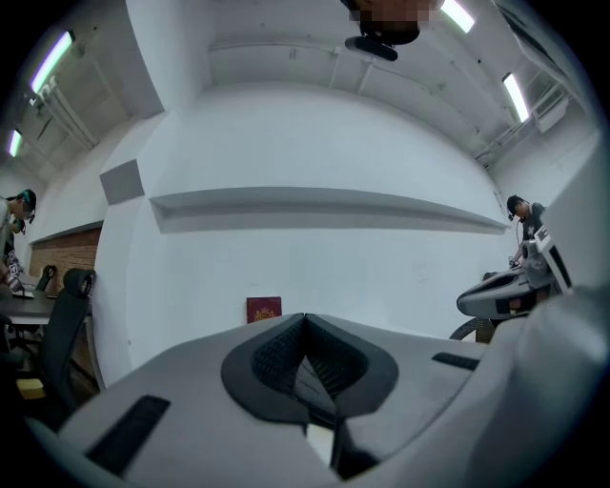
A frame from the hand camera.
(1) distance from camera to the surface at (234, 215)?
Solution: Approx. 733 mm
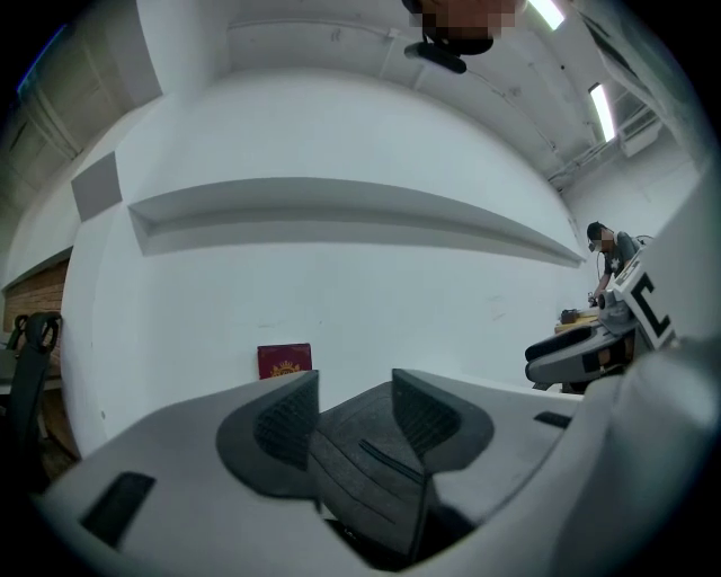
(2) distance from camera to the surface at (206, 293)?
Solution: Approx. 453 mm
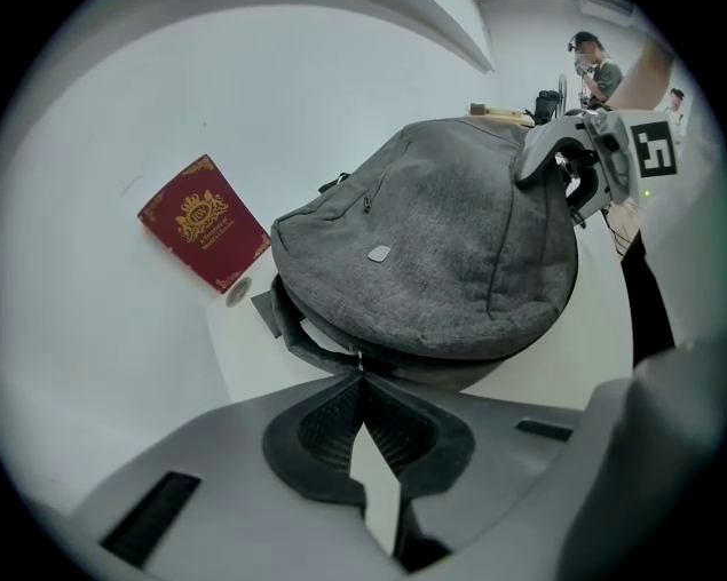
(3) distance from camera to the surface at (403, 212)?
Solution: Approx. 193 mm
